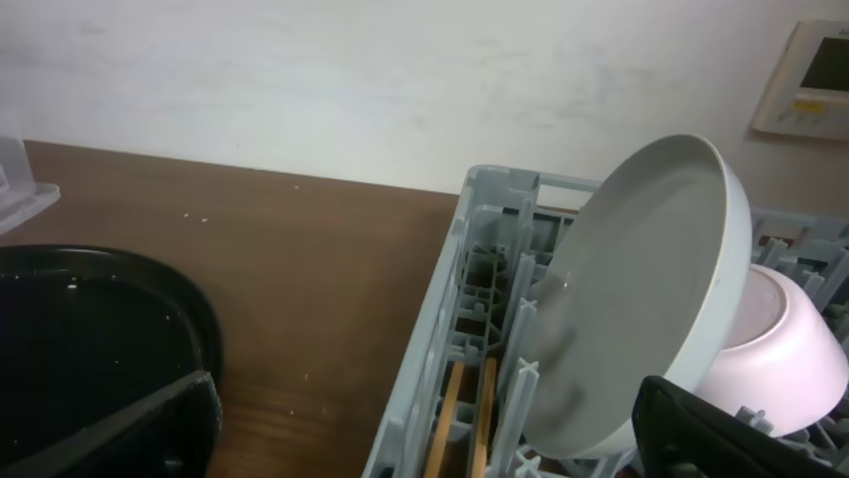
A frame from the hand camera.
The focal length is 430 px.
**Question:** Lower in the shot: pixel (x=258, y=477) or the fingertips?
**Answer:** In the shot, pixel (x=258, y=477) appears lower than the fingertips.

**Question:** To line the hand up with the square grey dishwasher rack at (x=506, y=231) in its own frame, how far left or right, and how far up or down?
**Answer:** You'd move 8.9 cm right and 11.4 cm down.

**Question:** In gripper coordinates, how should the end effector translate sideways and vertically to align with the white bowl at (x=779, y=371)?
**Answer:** The gripper should go 18.7 cm right and 8.4 cm down.

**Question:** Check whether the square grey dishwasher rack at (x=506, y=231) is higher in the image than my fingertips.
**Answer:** Yes.

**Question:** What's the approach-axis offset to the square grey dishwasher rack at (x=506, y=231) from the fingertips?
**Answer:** Approximately 35.1 cm.

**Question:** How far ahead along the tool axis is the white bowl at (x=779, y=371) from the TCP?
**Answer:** The white bowl at (x=779, y=371) is 10.3 cm ahead.

